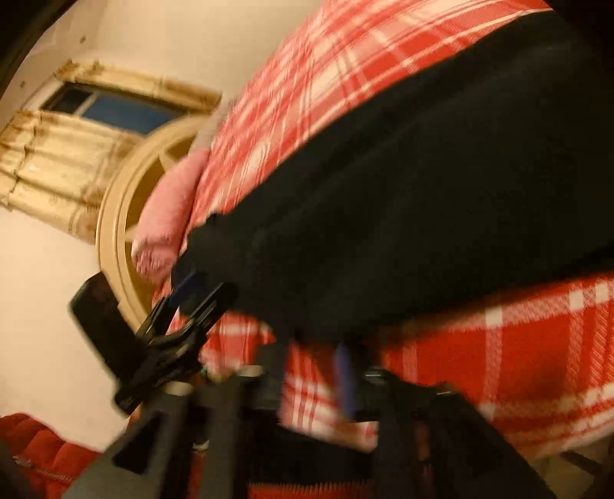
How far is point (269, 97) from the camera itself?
1.404 ft

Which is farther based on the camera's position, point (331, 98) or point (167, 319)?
point (167, 319)

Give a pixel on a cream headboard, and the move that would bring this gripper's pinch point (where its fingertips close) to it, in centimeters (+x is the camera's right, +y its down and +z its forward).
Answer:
(127,200), offset (-106.9, -41.2, 90.9)

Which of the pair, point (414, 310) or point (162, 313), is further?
point (162, 313)

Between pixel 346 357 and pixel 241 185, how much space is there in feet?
0.998

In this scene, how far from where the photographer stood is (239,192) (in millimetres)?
324

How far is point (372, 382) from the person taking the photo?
7.4 centimetres

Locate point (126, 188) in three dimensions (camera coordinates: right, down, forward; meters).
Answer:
(-1.094, -0.455, 1.040)

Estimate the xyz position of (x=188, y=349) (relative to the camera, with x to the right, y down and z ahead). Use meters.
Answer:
(-0.085, 0.060, 0.143)

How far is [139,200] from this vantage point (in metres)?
1.091

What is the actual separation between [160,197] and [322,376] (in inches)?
37.76

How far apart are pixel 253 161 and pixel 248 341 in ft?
0.849

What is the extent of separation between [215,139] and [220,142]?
0.341 m

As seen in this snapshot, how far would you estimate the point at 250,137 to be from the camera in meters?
0.403

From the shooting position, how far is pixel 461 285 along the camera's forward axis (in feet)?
0.226

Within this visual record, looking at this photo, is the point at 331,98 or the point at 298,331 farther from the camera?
the point at 331,98

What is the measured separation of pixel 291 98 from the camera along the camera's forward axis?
0.919ft

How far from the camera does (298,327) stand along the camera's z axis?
0.131 m
